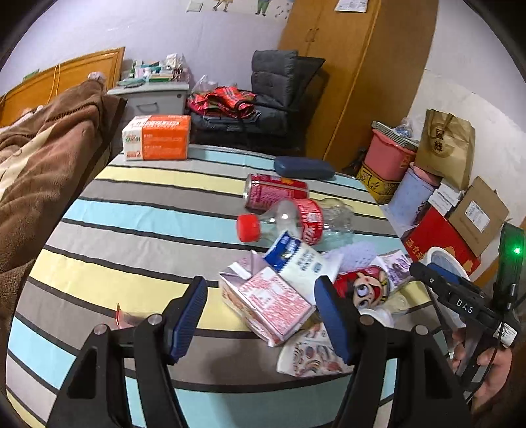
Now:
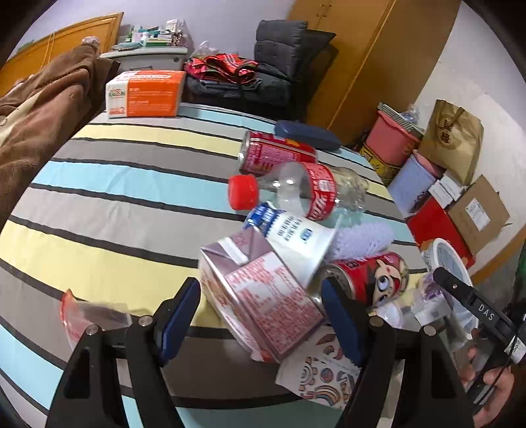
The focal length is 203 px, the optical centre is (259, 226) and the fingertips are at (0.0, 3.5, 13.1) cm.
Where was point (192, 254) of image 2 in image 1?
[213, 277]
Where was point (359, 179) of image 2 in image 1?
[346, 205]
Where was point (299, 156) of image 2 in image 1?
[293, 192]
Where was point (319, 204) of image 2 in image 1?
[308, 233]
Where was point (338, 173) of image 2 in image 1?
[325, 204]
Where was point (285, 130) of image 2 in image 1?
[283, 166]
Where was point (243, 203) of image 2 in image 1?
[249, 236]
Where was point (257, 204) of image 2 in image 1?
[260, 237]
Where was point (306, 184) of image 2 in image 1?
[297, 218]
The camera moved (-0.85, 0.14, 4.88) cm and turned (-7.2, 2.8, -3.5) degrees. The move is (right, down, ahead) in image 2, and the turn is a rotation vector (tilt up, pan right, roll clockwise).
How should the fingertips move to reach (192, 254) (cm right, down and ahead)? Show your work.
In image 1: (213, 277)
Lens distortion: small
With the camera's turn undone = (213, 277) rotated by (7.2, -2.8, 3.5) degrees = (201, 248)
Disparity in x = 201 − 192 = 9 px, too small to triangulate
Depth by eye ≈ 15.0 cm
Right of the camera ≈ -5.2 cm
Down from the camera ≈ 2.1 cm
Offset = (right, down, depth) − fingertips = (-5.2, 2.1, 15.0) − (0.0, 3.5, 13.1) = (-5.2, -1.4, 1.9) cm
Between the fingers? no
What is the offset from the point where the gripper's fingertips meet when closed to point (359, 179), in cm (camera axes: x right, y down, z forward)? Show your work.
In image 1: (346, 205)
Lens distortion: too large to triangulate
Depth by eye ≈ 20.5 cm
Right of the camera ≈ 11.3 cm
Down from the camera ≈ -5.4 cm
Offset = (right, down, depth) − fingertips = (11.3, -5.4, 20.5) − (0.0, 3.5, 13.1) = (11.3, -8.9, 7.4) cm
Between the fingers? no
